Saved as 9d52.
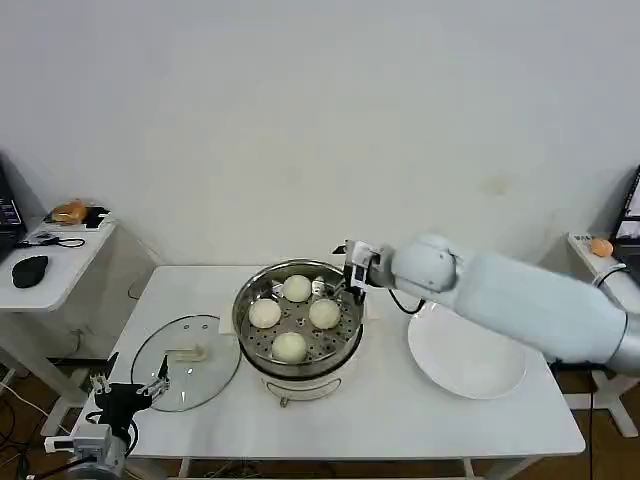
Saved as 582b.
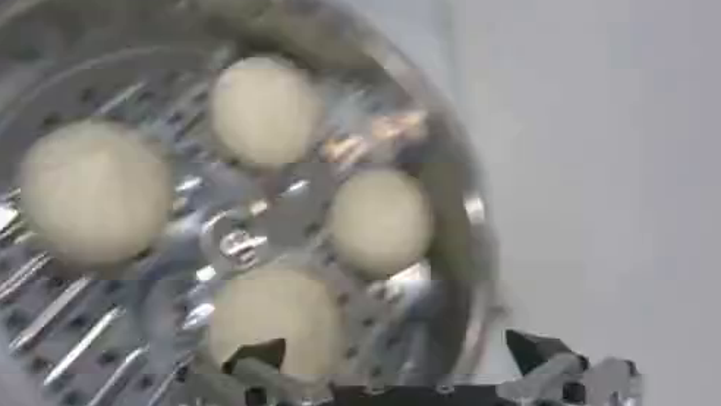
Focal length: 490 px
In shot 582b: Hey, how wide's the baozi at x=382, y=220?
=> That'd be about 7.2 cm.
